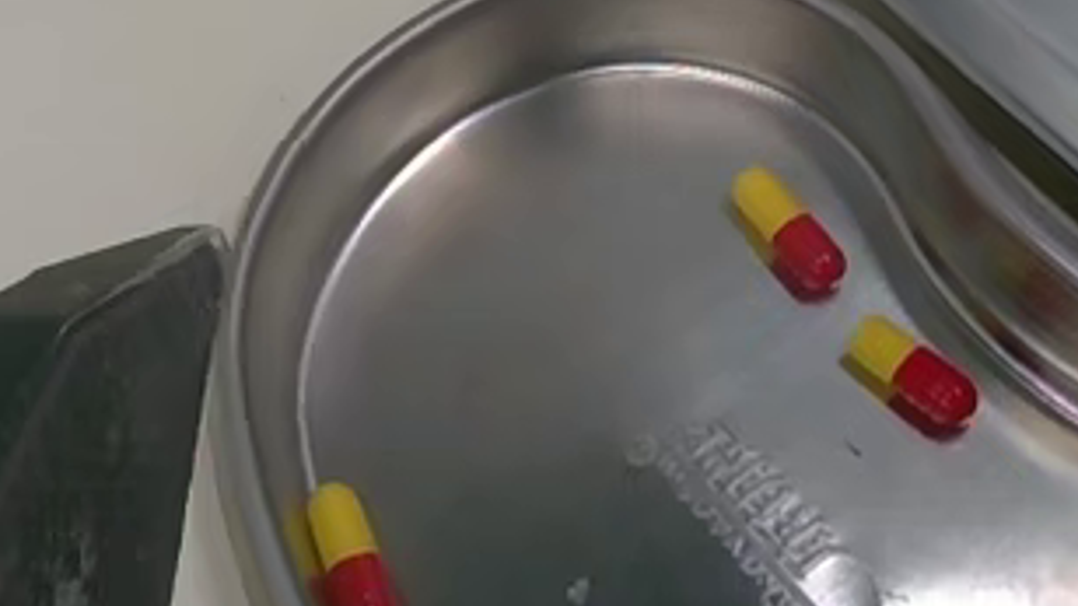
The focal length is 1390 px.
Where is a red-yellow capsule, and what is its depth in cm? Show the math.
Location: (915, 376)
Opposite edges: (855, 336), (967, 420)
Span in the image = sqrt((967 - 855)^2 + (420 - 336)^2) = 140 px
Actual span: about 1.9 cm
Distance = focal length * actual span / span in the image = 1390 * 1.9 / 140 = 18.9 cm
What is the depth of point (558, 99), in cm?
22.4
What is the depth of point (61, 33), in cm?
25.0
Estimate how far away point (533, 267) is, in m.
0.210
